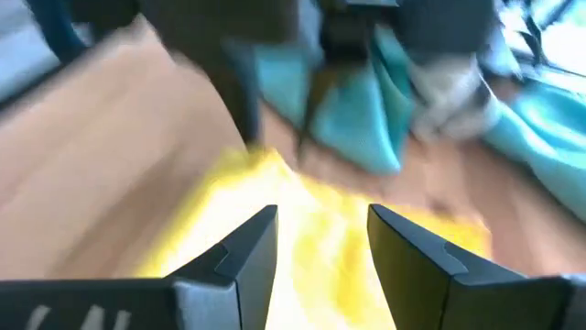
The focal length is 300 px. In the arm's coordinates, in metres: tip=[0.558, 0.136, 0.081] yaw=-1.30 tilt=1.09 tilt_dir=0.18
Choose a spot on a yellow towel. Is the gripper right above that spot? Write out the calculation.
Yellow towel: at (328, 297)
Where the gripper would land: (290, 291)
Error right in the picture ≈ 0.023 m
Error up in the picture ≈ -0.002 m
Picture right, in the arm's axes = (cos(yaw), sin(yaw)) = (cos(-1.30), sin(-1.30)) = (0.267, -0.964)
Picture up, in the arm's axes = (-sin(yaw), cos(yaw)) = (0.964, 0.267)
Move = error right × picture right + error up × picture up = 0.023 × (0.267, -0.964) + (-0.002) × (0.964, 0.267) = (0.004, -0.023) m
Goal = tip + move = (0.558, 0.136) + (0.004, -0.023) = (0.562, 0.113) m
Distance to move = √(0.004² + (-0.023)²) = 0.023 m
Lined up (within 0.02 m)? 0.023 ≥ 0.02, so no
